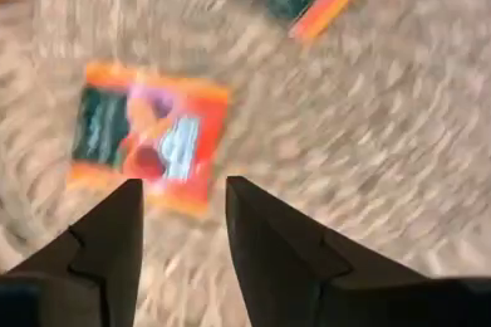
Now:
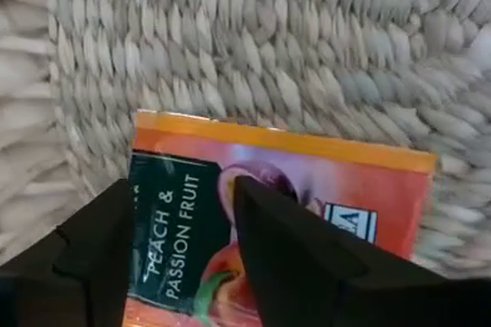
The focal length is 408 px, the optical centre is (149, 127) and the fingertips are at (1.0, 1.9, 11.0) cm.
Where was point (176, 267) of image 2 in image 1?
[104, 145]
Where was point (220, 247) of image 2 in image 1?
[125, 136]
